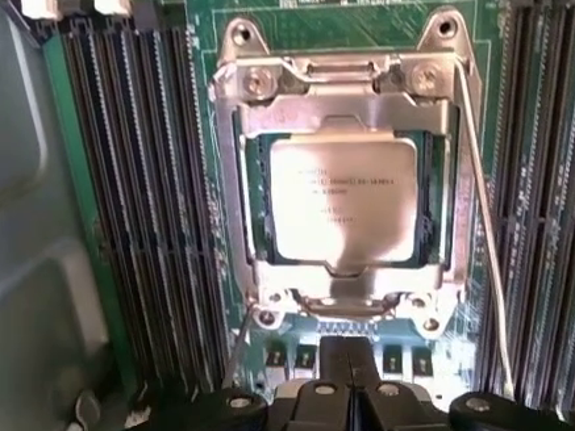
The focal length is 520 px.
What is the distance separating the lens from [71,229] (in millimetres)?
182

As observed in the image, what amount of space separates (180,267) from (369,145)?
0.255 feet

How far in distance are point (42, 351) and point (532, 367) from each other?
0.164m

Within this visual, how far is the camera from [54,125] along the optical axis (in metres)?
0.167

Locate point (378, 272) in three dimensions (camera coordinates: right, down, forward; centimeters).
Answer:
(2.9, 1.8, 16.3)

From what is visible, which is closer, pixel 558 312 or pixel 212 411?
pixel 212 411

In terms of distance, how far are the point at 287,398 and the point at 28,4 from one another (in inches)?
4.71

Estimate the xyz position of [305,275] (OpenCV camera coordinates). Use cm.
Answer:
(0.6, 1.9, 16.7)

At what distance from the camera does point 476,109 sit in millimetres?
144

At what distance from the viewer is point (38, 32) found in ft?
0.478

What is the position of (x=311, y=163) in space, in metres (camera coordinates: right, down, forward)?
(0.007, -0.015, 0.152)

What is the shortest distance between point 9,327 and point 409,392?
118mm

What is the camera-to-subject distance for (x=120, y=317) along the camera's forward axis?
0.197 metres

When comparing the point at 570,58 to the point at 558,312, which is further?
the point at 558,312

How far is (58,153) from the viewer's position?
0.171 m

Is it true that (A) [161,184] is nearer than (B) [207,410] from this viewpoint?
No

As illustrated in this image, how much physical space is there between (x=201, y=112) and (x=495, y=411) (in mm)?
113

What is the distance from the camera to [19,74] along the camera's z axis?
0.155 metres

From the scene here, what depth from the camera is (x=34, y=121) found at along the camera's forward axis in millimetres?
163

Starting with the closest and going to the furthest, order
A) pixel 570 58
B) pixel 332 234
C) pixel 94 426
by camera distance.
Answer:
pixel 570 58
pixel 332 234
pixel 94 426

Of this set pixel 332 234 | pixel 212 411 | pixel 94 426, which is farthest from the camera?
pixel 94 426

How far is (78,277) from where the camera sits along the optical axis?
0.621 ft

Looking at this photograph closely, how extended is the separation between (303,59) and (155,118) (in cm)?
4.9
